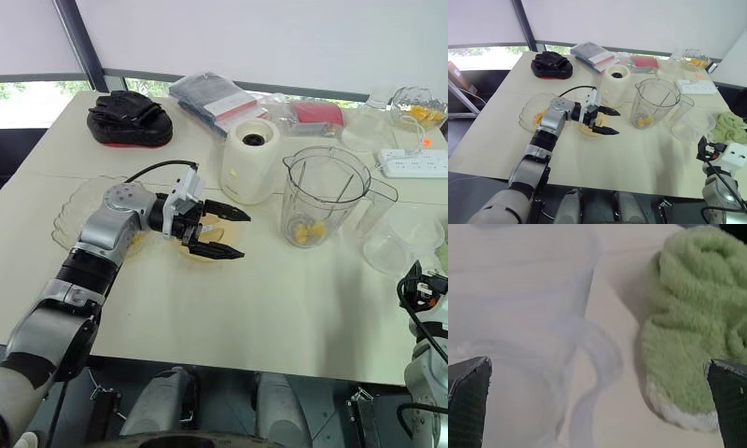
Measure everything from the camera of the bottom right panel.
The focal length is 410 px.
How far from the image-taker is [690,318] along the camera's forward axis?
0.943 ft

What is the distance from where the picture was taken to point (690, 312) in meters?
0.288

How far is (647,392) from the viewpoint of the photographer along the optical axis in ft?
0.838

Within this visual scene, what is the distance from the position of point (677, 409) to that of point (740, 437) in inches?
6.31

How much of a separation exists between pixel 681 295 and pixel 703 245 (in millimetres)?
39

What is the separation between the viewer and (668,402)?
0.813ft

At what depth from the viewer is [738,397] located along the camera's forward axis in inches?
3.49

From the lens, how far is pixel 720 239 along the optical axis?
0.302 meters

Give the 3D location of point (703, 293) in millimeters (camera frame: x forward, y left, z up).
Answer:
(286, -70, 29)

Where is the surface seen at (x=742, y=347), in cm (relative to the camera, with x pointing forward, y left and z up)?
(27.6, -9.2, -0.8)

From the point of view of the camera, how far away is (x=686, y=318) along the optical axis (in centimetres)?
28.7

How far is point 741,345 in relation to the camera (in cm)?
27.8

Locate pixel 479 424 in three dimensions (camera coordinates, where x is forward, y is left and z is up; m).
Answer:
(0.087, 0.026, -0.020)

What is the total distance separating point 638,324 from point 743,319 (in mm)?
72

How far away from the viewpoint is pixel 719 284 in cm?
28.8
